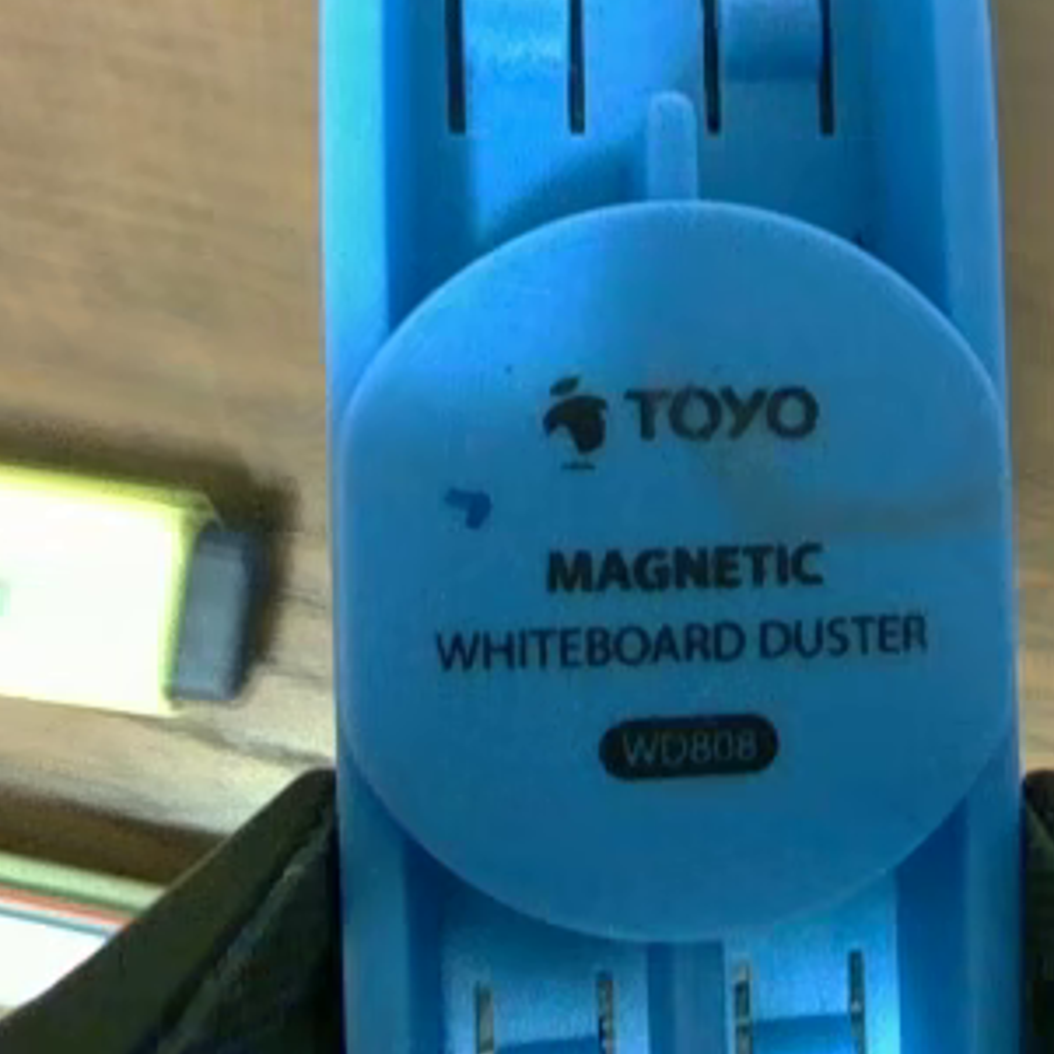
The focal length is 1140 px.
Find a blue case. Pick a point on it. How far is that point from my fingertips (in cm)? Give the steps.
Where the fingertips would meet: at (661, 839), depth ≈ 9.5 cm
Blue case: at (667, 292), depth ≈ 7.8 cm
Ahead = object depth − fingertip depth = 7.8 − 9.5 = -1.7 cm
Right of the fingertips ≈ 0.1 cm
Down from the fingertips ≈ -4.4 cm
Distance = √(ahead² + right² + down²) = √((-1.7)² + 0.1² + (-4.4)²) = 4.7 cm
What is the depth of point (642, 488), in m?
0.078
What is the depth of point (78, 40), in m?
0.149
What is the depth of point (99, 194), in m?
0.149
